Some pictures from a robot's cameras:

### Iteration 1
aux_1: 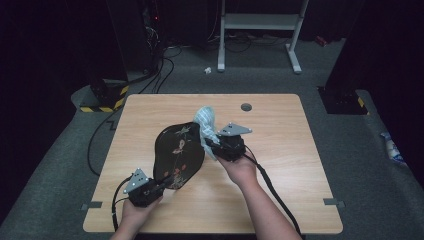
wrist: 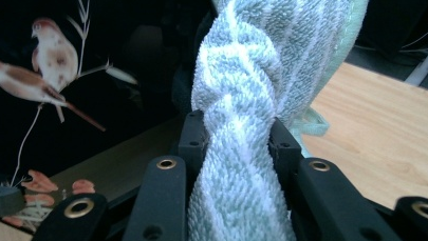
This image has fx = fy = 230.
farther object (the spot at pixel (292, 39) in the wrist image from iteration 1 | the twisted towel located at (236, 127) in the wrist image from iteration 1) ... The spot at pixel (292, 39) in the wrist image from iteration 1.
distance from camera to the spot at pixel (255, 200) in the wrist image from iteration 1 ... 6.6 cm.

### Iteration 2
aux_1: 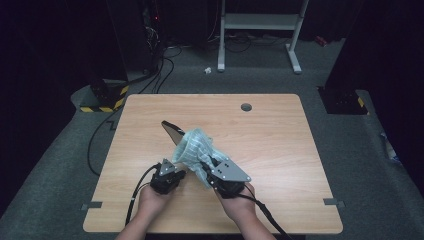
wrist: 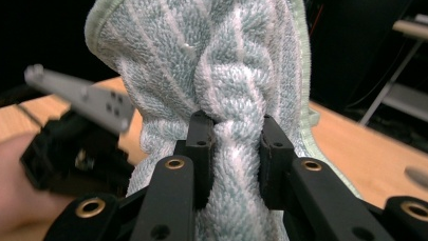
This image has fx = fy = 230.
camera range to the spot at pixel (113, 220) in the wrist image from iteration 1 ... 6.3 cm.
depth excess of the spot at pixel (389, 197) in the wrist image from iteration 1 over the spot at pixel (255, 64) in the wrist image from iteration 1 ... 13.2 cm.
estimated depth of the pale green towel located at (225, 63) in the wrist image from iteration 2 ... 9.1 cm.
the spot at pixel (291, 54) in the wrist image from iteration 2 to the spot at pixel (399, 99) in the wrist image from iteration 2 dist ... 173.0 cm.
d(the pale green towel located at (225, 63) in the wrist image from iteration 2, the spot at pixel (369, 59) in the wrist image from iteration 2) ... 156.6 cm.
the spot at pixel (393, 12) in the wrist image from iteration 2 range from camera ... 119.1 cm.
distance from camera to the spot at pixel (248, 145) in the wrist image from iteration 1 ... 7.7 cm.
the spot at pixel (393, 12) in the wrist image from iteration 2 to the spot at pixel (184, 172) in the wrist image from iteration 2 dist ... 157.1 cm.
